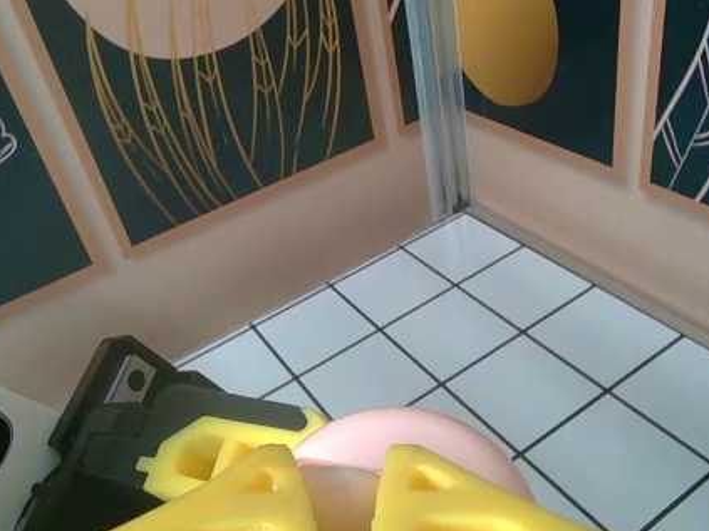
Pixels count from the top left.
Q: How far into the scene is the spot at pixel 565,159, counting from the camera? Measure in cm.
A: around 69.2 cm
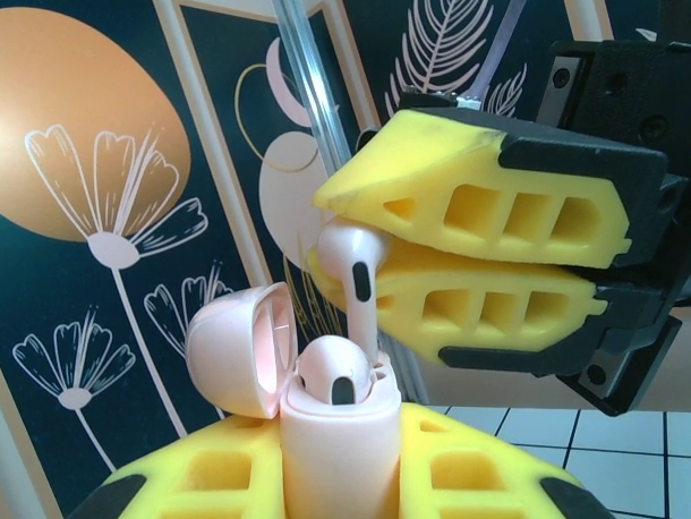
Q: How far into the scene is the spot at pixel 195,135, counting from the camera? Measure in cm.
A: around 61.4 cm
